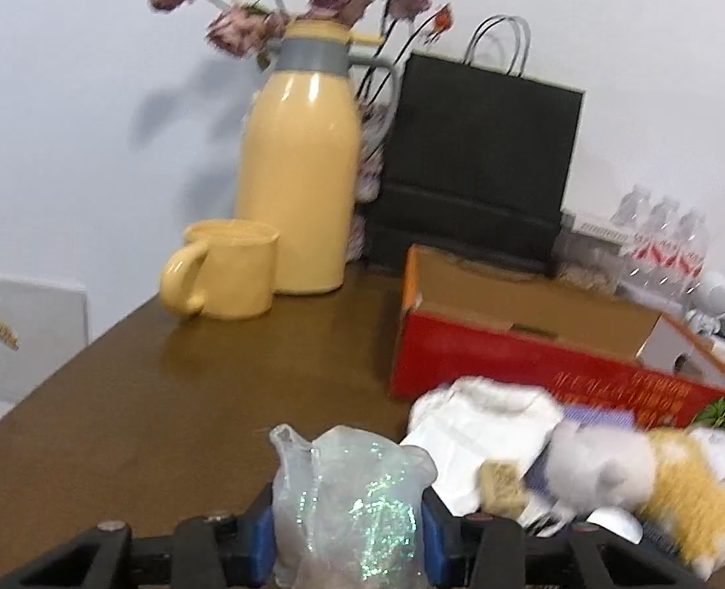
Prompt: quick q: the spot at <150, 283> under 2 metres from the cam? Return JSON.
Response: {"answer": true}

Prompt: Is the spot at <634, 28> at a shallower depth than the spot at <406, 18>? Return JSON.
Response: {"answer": false}

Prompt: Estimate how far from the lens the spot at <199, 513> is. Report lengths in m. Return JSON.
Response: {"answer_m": 0.220}

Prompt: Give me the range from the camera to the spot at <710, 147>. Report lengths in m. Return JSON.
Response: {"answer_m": 0.696}

